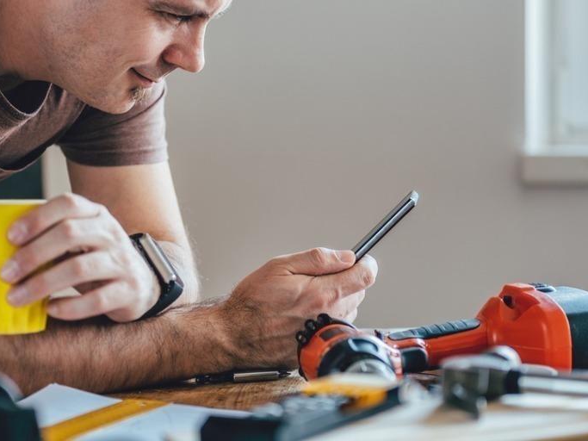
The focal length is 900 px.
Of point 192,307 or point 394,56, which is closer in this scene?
point 192,307

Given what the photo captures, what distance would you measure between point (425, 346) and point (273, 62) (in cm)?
107

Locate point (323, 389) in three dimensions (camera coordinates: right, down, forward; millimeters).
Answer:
(20, 114, 609)

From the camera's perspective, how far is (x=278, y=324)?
0.98m

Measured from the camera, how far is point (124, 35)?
118 centimetres

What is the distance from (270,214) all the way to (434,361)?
3.31 feet

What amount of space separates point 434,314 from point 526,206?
285mm

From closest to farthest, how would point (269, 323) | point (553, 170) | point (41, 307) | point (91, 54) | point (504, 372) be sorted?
1. point (504, 372)
2. point (41, 307)
3. point (269, 323)
4. point (91, 54)
5. point (553, 170)

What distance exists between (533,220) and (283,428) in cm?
136

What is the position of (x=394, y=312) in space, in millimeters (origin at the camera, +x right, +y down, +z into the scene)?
(207, 189, 1860)

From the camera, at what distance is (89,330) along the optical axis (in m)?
0.95

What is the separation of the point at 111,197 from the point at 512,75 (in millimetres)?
811

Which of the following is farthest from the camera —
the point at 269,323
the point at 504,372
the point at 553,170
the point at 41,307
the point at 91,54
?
the point at 553,170

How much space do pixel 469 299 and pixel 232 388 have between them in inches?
40.5

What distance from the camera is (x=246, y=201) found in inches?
73.7

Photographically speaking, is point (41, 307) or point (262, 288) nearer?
point (41, 307)

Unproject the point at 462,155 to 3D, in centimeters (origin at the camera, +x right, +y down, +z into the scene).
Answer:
(33, -13, 178)

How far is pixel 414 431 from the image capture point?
1.82 feet

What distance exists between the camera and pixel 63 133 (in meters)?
1.52

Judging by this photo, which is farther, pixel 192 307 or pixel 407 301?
pixel 407 301

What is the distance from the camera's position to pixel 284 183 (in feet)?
6.08

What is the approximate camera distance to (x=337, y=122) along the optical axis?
1.82 metres

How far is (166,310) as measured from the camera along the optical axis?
3.34 ft
